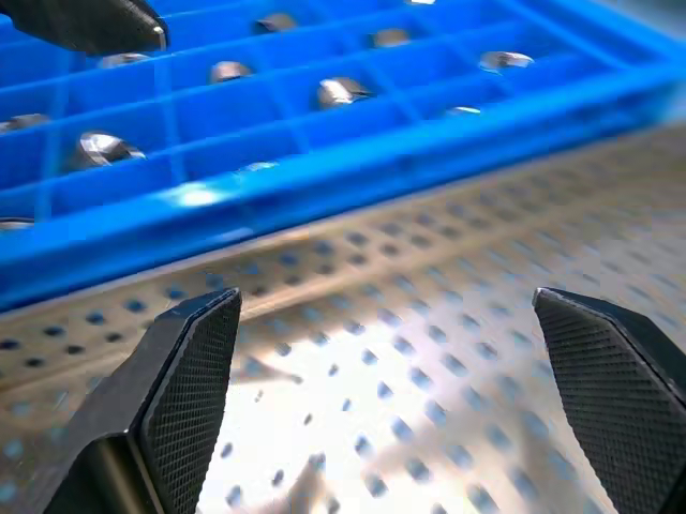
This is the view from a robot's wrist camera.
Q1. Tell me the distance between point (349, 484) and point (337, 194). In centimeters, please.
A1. 11.9

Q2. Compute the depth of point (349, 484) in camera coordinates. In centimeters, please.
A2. 13.6

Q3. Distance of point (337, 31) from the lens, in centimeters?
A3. 27.8

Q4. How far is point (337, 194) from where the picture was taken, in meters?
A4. 0.196

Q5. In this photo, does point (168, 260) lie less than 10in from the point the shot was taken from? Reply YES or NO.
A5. YES.

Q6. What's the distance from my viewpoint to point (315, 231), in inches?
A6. 7.8

